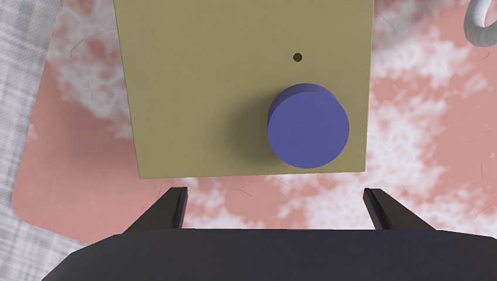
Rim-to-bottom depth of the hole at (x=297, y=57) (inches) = 0.2
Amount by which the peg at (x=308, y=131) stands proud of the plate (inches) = 0.7
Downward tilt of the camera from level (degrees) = 70
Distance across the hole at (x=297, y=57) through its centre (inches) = 0.2
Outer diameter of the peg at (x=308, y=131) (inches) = 1.5
